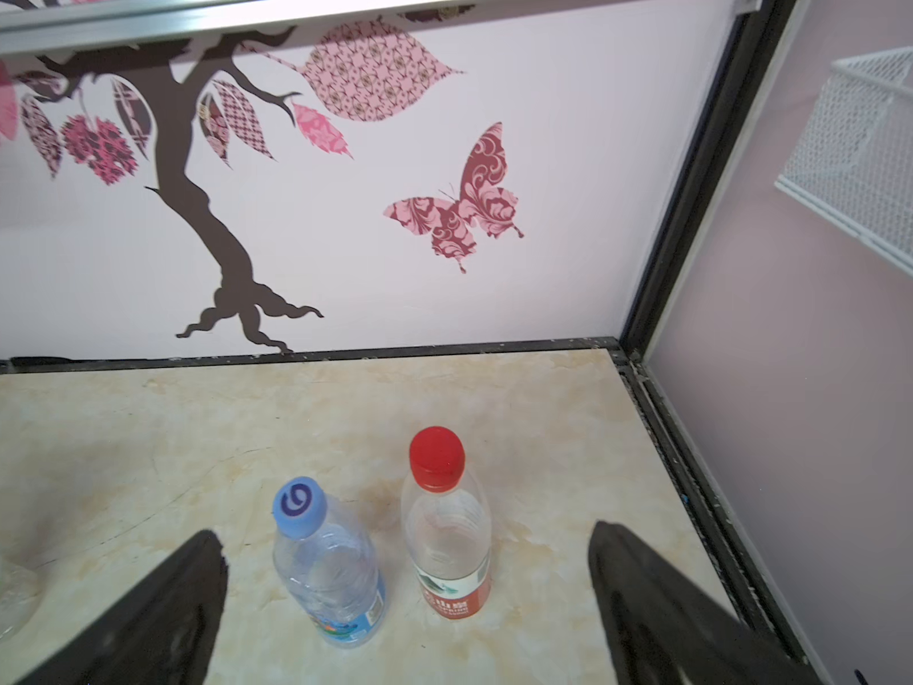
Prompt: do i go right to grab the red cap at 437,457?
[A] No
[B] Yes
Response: B

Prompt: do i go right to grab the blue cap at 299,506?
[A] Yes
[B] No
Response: B

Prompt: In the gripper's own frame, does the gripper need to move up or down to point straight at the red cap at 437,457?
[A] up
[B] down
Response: B

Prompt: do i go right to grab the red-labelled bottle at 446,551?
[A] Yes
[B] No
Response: A

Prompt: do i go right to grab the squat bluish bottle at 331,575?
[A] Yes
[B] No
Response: B

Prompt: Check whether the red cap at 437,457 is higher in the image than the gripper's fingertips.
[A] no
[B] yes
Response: B

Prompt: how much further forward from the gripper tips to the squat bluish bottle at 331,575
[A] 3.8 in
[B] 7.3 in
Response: A

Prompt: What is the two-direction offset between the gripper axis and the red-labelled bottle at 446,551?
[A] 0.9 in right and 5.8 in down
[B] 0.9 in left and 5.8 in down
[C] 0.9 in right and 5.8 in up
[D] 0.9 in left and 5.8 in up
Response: A

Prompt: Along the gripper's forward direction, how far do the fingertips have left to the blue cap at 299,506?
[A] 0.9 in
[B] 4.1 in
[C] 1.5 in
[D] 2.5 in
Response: B

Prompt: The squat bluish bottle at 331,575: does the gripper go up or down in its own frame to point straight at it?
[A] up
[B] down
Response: B

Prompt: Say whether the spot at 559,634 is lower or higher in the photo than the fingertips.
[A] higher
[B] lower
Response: B

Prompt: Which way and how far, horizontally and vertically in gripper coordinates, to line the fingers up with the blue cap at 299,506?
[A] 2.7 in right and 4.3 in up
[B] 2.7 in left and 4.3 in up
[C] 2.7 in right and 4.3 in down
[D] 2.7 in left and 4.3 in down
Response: D

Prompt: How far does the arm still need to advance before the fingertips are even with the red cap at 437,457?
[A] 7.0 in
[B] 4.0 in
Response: B

